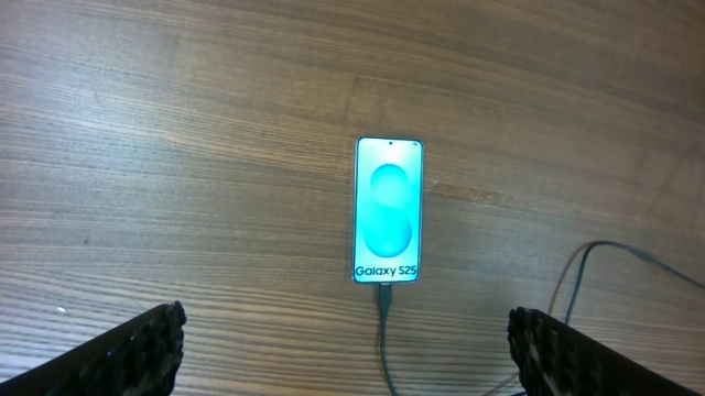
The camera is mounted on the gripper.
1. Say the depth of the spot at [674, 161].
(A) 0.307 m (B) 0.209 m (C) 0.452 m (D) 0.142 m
(C)
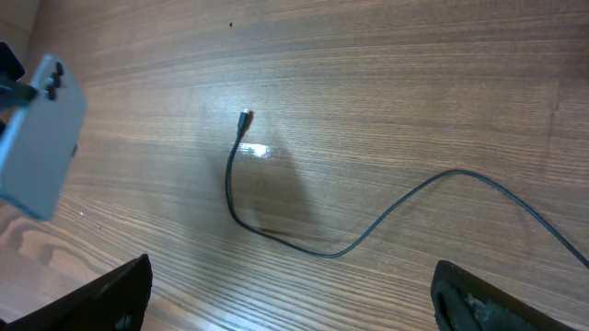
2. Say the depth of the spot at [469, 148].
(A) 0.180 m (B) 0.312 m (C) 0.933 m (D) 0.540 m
(B)
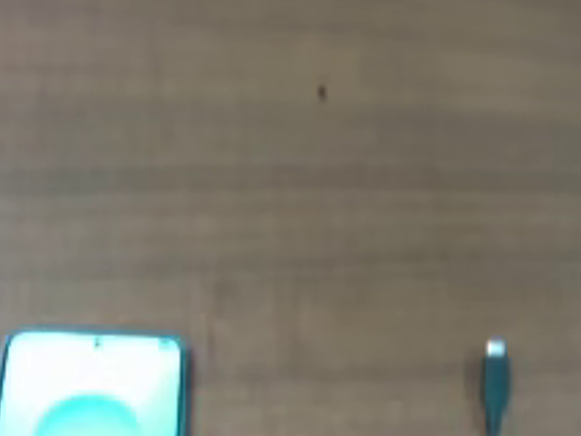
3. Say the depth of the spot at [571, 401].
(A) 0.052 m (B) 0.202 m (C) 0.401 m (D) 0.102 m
(C)
